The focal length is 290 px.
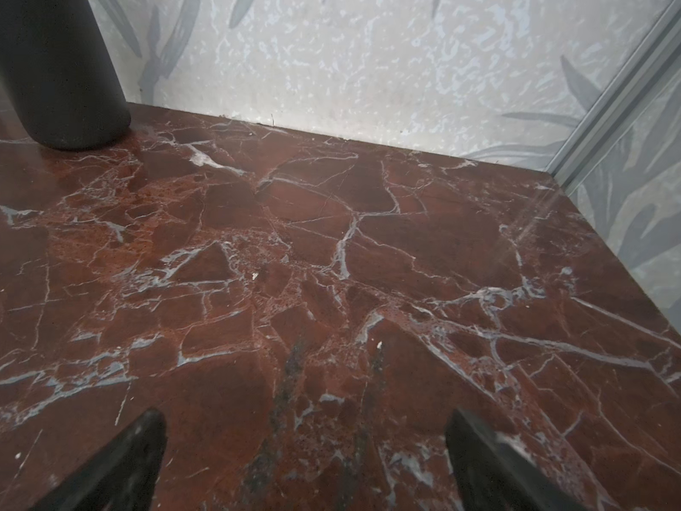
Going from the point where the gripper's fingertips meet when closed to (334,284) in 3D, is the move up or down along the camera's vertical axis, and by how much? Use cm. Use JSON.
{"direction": "up", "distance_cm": 3.0}

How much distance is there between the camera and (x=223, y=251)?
224 mm

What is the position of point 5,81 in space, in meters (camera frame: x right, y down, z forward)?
(-0.301, -0.148, 0.221)

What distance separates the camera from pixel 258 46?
35.8cm

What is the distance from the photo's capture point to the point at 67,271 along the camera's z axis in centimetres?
18.2

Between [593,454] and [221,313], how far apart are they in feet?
0.776

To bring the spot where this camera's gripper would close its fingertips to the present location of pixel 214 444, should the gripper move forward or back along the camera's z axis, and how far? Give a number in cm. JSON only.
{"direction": "forward", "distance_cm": 4.8}

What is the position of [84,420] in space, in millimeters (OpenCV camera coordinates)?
(-134, 81, 133)

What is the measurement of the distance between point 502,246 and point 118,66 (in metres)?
0.524

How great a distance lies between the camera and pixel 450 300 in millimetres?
239

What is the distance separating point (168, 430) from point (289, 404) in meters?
0.065

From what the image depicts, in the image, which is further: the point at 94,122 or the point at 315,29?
the point at 315,29

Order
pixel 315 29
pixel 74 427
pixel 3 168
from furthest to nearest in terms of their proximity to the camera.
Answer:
1. pixel 315 29
2. pixel 3 168
3. pixel 74 427

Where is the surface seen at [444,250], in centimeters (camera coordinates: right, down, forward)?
(9.2, -0.4, 27.7)

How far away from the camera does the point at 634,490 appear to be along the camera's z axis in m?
0.178

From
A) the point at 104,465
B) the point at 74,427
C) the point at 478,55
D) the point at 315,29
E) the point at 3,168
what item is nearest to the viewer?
the point at 104,465

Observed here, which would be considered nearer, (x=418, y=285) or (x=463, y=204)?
(x=418, y=285)

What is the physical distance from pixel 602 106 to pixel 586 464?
39.7cm

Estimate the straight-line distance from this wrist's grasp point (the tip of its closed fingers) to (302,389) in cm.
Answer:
8.1

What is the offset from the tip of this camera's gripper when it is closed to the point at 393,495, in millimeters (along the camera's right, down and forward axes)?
(39, 61, 54)

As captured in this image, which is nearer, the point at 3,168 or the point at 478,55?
the point at 3,168

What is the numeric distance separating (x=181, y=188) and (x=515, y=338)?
0.307 m

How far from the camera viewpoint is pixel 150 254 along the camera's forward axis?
207 millimetres

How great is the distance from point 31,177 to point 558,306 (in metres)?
0.477

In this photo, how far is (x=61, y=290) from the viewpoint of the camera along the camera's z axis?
0.568 feet

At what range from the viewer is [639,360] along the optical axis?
239 millimetres

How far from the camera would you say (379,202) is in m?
0.307
